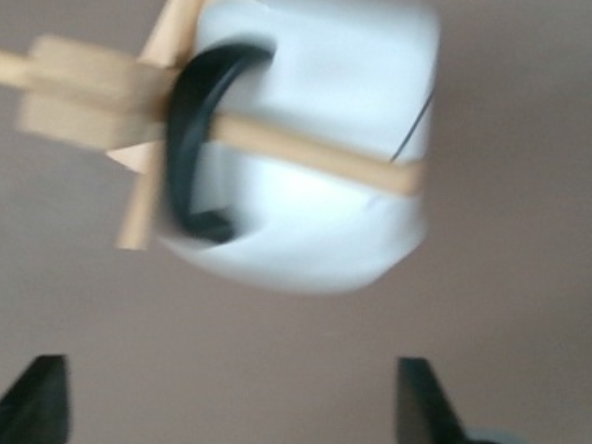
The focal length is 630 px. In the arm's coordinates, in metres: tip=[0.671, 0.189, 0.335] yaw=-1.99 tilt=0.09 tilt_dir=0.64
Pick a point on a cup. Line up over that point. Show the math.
Cup: pixel (308, 227)
Going straight down, the gripper lands at: (294, 220)
Gap right in the image ≈ 0.020 m
Gap up in the image ≈ 0.037 m
Image right, in the arm's axes = (cos(yaw), sin(yaw)) = (cos(-1.99), sin(-1.99)) = (-0.407, -0.913)
Image up, in the arm's axes = (-sin(yaw), cos(yaw)) = (0.913, -0.407)
Move = gap right * image right + gap up * image up = 0.020 * (-0.407, -0.913) + 0.037 * (0.913, -0.407) = (0.026, -0.033) m
New position = tip + move = (0.671, 0.189) + (0.026, -0.033) = (0.697, 0.156) m
Length of the move = sqrt(0.026^2 + (-0.033)^2) = 0.042 m
Lined up before the move (within 0.02 m)? 0.042 >= 0.02, so no
